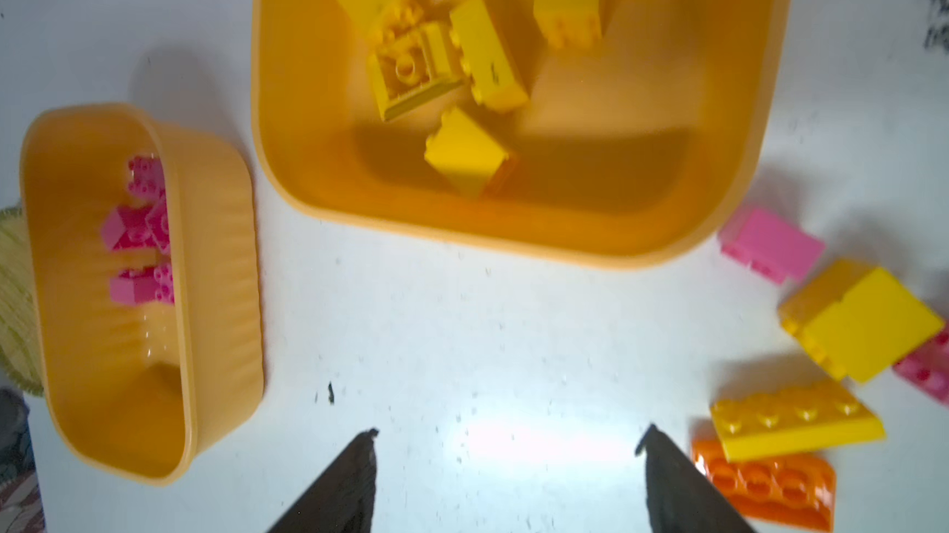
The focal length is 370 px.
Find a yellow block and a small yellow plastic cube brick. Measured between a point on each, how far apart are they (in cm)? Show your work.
Yellow block: at (500, 92), depth ≈ 19.2 cm
Small yellow plastic cube brick: at (854, 319), depth ≈ 15.7 cm
Offset across the image ≈ 18.3 cm
Depth offset = 19.2 − 15.7 = 3.5 cm
Distance = √(offset across the image² + depth offset²) = √(18.3² + 3.5²) = 18.6 cm
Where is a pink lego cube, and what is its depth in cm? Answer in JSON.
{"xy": [771, 246], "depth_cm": 16.3}
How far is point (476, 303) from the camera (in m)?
0.243
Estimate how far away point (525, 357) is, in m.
0.236
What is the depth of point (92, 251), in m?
0.304
